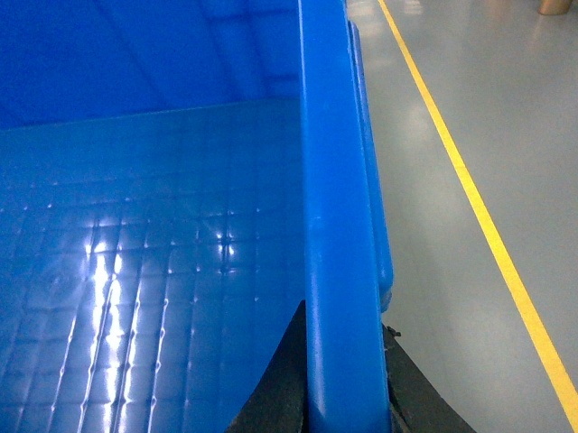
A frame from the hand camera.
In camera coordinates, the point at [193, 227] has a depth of 0.270 metres.
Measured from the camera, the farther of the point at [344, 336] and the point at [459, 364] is the point at [459, 364].
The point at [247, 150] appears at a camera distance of 0.287 metres.
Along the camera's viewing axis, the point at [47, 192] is 0.300 metres out.
